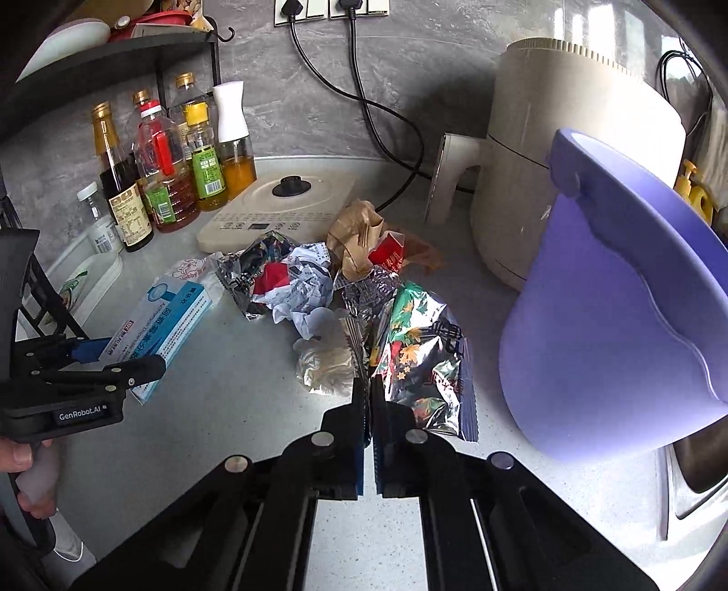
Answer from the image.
Query: Is it the case that pixel 236,486 is closer to the camera than pixel 493,348? True or false?
Result: True.
Query: Estimate the camera's range to pixel 247,199.
Result: 37 cm.
Query: At what distance from the camera does pixel 230,354 appear?
Result: 21 cm.
Query: Compute the depth of pixel 251,106 in camera coordinates.
Result: 38 cm.
Query: I want to know how far pixel 503,109 is from the camera.
Result: 19 cm.
Query: Find the distance between pixel 356,173 and the camera.
Result: 44 cm.
Query: Pixel 230,354 to pixel 493,348, how far?
Result: 23 cm.
